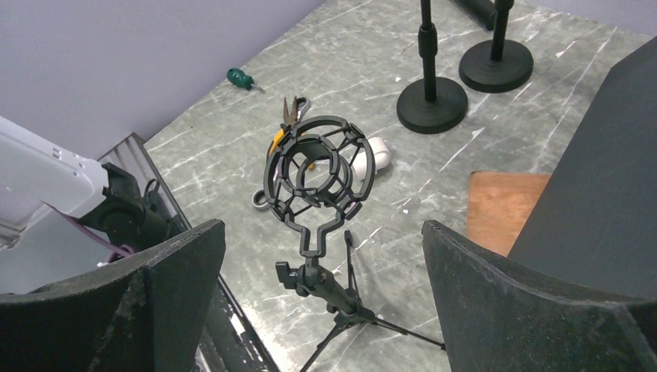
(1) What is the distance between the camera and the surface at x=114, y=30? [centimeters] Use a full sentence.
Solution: The distance from the camera to the surface at x=114, y=30 is 60.2 cm.
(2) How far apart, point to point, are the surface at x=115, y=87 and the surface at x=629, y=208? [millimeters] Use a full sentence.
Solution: From the surface at x=115, y=87 to the surface at x=629, y=208 it is 797 mm.
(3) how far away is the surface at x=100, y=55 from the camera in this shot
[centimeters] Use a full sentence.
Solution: The distance from the camera to the surface at x=100, y=55 is 60.9 cm.
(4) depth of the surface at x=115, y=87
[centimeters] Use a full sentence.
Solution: The z-distance from the camera to the surface at x=115, y=87 is 65.5 cm.
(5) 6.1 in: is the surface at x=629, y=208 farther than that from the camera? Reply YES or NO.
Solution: YES.
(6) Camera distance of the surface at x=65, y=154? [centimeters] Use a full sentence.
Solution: The surface at x=65, y=154 lies at roughly 40.3 cm from the camera.
